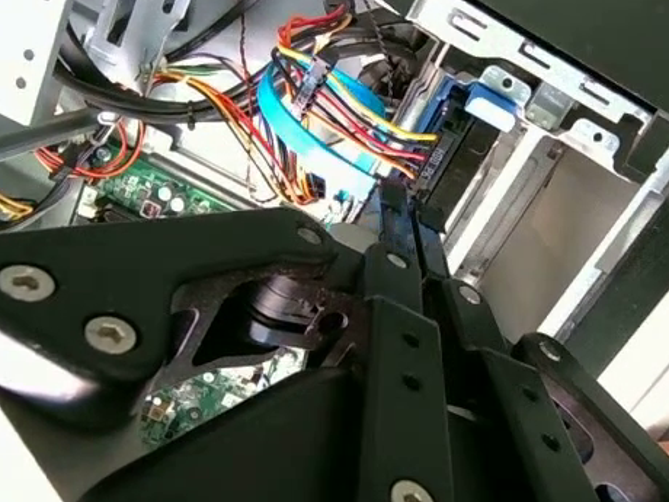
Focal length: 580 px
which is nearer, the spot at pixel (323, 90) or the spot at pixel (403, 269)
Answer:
spot at pixel (403, 269)
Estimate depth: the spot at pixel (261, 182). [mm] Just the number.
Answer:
368
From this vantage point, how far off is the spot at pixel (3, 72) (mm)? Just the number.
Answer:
200
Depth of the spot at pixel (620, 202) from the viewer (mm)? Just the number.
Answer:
204
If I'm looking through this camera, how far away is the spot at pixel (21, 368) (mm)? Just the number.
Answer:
66
